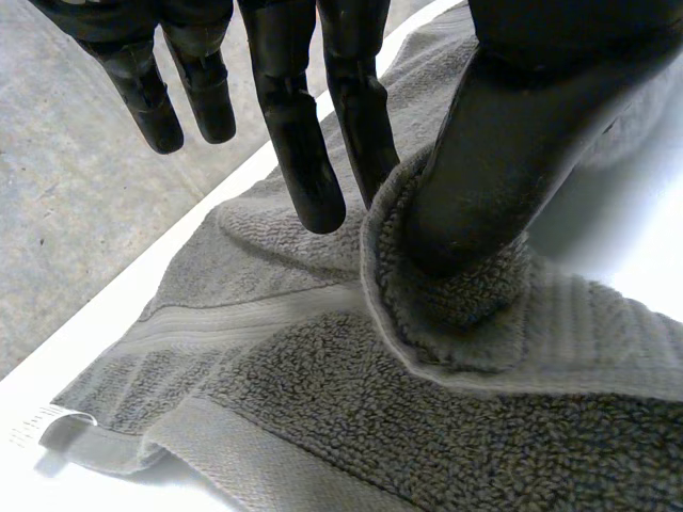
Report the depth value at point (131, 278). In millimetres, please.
approx. 576 millimetres
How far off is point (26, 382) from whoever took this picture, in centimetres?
approx. 50 centimetres
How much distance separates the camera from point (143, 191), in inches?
approx. 25 inches
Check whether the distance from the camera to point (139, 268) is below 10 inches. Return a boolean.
false
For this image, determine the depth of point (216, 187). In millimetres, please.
approx. 694 millimetres
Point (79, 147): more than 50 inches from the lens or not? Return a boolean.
false
